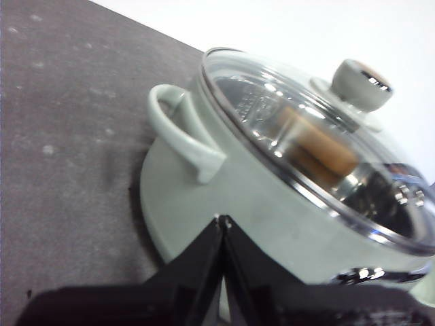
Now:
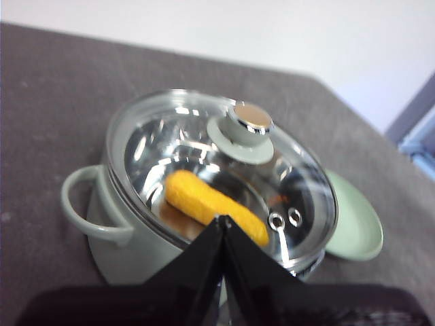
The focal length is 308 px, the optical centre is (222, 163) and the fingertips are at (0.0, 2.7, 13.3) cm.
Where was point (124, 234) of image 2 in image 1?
[213, 161]
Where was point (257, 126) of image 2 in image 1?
[381, 81]
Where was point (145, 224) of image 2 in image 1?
[245, 149]
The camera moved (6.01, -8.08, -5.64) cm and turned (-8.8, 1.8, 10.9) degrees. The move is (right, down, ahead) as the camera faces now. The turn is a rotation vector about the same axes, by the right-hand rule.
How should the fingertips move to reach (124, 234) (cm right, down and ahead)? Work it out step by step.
Match in image 1: (213, 161)
Lens distortion: small
With the camera's turn undone = (213, 161) rotated by (8.8, -1.8, -10.9) degrees = (198, 116)
Parallax in y = 116 - 234 = -118 px
Pixels from centre = 116 - 163 = -47 px
Depth = (focal length · move down - pixels from centre · move ahead) / parallax = (308 · (-8.08) - (-47) · (-5.64)) / (-118) = (-2488.64 - 265.08) / (-118) = -2753.72 / (-118) = 23.3 cm
Right of the camera = (x - centre x) · depth / focal length = (124 - 222) · 23.3 / 308 = -7.4 cm
Down from the camera = (y - centre y) · depth / focal length = (234 - 163) · 23.3 / 308 = 5.4 cm
Offset = (right, down, depth) - fingertips = (-7.4, 5.4, 23.3) - (0.0, 2.7, 13.3) = (-7.4, 2.7, 10.0) cm
Would the fingertips close on that exact spot? no
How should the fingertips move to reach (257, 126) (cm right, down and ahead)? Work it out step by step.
Match in image 1: (381, 81)
Lens distortion: small
With the camera's turn undone = (381, 81) rotated by (8.8, -1.8, -10.9) degrees = (355, 0)
Parallax in y = 0 - 126 = -126 px
Pixels from centre = 0 - 163 = -163 px
Depth = (focal length · move down - pixels from centre · move ahead) / parallax = (308 · (-8.08) - (-163) · (-5.64)) / (-126) = (-2488.64 - 919.32) / (-126) = -3407.96 / (-126) = 27.0 cm
Right of the camera = (x - centre x) · depth / focal length = (257 - 222) · 27.0 / 308 = 3.1 cm
Down from the camera = (y - centre y) · depth / focal length = (126 - 163) · 27.0 / 308 = -3.2 cm
Offset = (right, down, depth) - fingertips = (3.1, -3.2, 27.0) - (0.0, 2.7, 13.3) = (3.1, -5.9, 13.7) cm
Would the fingertips close on that exact spot? no
